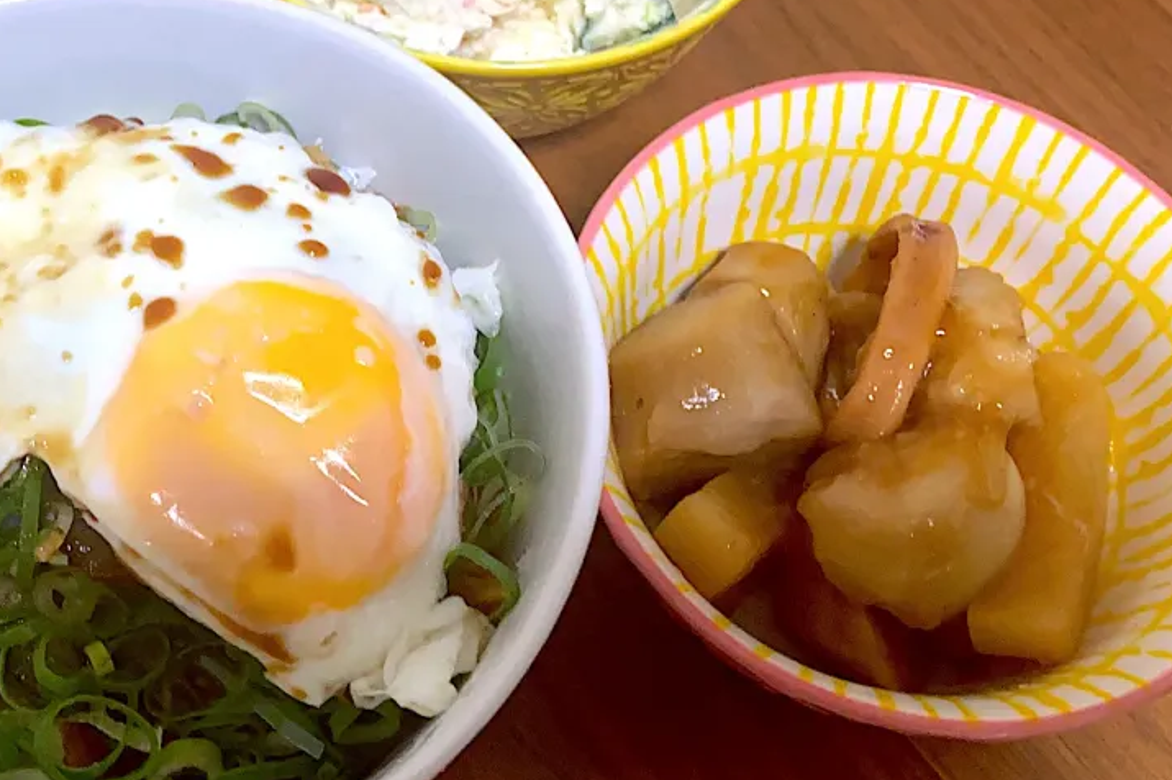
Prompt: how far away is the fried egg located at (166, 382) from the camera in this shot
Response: Approximately 10.1 inches.

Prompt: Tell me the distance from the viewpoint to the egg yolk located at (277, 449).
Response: Close to 10.0 inches.

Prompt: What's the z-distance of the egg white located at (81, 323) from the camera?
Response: That's 10.2 inches.

